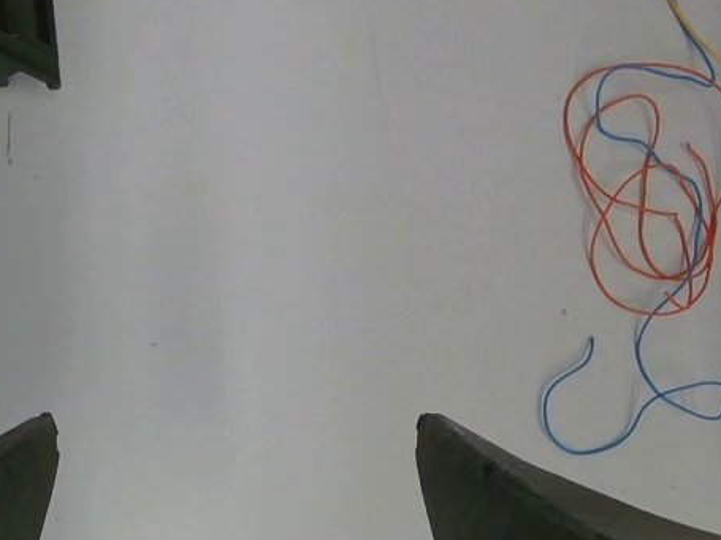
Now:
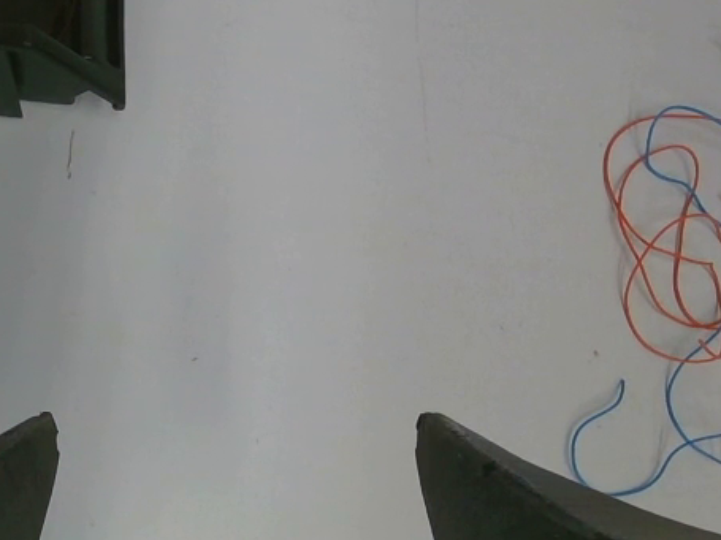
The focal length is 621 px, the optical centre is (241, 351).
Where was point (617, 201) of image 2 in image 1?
[578, 156]
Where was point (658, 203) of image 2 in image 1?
[620, 155]
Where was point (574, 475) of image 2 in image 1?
[547, 436]
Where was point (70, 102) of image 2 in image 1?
[4, 84]
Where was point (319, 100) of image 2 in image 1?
[267, 68]
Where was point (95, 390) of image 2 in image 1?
[53, 383]
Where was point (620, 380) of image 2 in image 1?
[589, 338]
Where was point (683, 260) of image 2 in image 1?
[647, 212]
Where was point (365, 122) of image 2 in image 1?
[316, 88]
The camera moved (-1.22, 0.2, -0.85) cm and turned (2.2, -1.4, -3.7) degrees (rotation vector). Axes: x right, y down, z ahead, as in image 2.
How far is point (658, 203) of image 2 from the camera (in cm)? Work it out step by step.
Match in image 1: (620, 155)
Lens distortion: small
Without the rotation = (620, 155) rotated by (-2.2, 1.4, 3.7) degrees = (648, 203)
Shift in x = 648 - 658 = -10 px
Pixels from centre = 648 - 241 = 407 px
Depth = (focal length * move right - pixels from centre * move ahead) / shift = (621 * (-1.22) - 407 * (-0.85)) / (-10) = (-757.62 - (-345.95)) / (-10) = -411.67 / (-10) = 41.2 cm
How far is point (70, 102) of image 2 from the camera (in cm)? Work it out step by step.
Match in image 1: (4, 84)
Lens distortion: small
Without the rotation = (4, 84) rotated by (-2.2, 1.4, 3.7) degrees = (41, 100)
Shift in x = 41 - 70 = -29 px
Pixels from centre = 41 - 241 = -200 px
Depth = (focal length * move right - pixels from centre * move ahead) / shift = (621 * (-1.22) - (-200) * (-0.85)) / (-29) = (-757.62 - 170) / (-29) = -927.62 / (-29) = 32.0 cm
